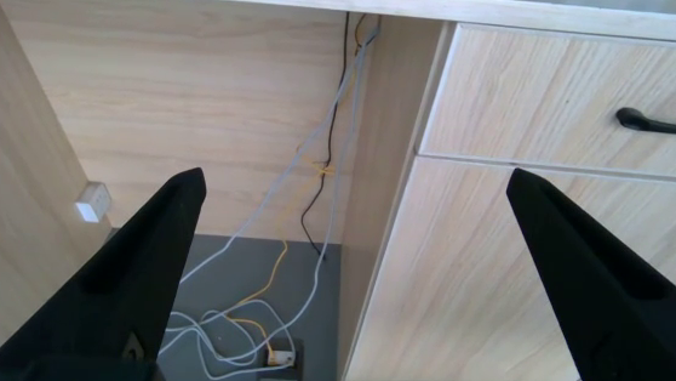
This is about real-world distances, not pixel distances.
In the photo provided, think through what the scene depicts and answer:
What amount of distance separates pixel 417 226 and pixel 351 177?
68.2cm

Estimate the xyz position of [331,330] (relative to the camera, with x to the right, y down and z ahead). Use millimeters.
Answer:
(-19, 408, 1160)

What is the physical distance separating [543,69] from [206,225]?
120.2 centimetres

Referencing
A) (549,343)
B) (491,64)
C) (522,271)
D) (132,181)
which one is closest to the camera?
(491,64)

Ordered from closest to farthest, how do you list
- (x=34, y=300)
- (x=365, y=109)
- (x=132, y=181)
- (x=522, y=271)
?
(x=522, y=271) → (x=365, y=109) → (x=34, y=300) → (x=132, y=181)

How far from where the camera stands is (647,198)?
0.38m

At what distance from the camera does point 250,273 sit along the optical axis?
1257mm

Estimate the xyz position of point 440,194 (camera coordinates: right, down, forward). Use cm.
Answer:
(9.7, 0.5, 38.4)

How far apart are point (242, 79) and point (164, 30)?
0.627ft

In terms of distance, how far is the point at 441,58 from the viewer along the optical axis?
0.33 m

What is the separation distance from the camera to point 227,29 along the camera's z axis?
2.817 ft

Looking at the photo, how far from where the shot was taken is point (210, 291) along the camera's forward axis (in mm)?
1211

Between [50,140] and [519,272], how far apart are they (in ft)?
3.63

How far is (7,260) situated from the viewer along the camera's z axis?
0.90 metres

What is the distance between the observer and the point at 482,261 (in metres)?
0.47

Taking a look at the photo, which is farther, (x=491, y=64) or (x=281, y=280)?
(x=281, y=280)

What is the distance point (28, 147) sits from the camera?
936mm

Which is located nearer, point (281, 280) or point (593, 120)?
point (593, 120)

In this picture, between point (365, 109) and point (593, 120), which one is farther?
point (365, 109)

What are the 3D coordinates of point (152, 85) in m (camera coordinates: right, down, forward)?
(-0.447, -0.251, 0.961)

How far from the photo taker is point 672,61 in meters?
0.27

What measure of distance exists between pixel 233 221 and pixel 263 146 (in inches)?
13.53

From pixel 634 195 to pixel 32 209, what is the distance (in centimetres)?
117.4
